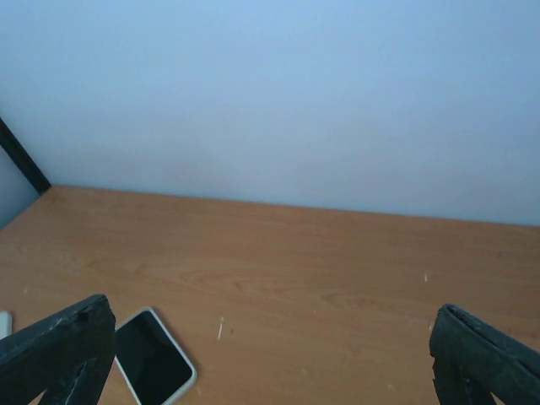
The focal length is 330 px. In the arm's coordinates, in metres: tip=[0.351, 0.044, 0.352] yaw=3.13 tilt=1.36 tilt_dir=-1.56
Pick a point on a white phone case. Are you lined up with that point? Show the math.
White phone case: pixel (180, 391)
Where the gripper would land if lowered straight down: below the picture
Offset right in the picture ≈ -0.162 m
Offset up in the picture ≈ 0.109 m
Picture right, in the arm's axes = (cos(yaw), sin(yaw)) = (cos(3.13), sin(3.13)) = (-1.000, 0.012)
Picture up, in the arm's axes = (-sin(yaw), cos(yaw)) = (-0.012, -1.000)
Move = offset right × picture right + offset up × picture up = -0.162 × (-1.000, 0.012) + 0.109 × (-0.012, -1.000) = (0.161, -0.111) m
New position = tip + move = (0.351, 0.044) + (0.161, -0.111) = (0.512, -0.067) m
Distance to move = √(0.161² + (-0.111)²) = 0.196 m
Lined up (within 0.02 m)? 0.196 ≥ 0.02, so no
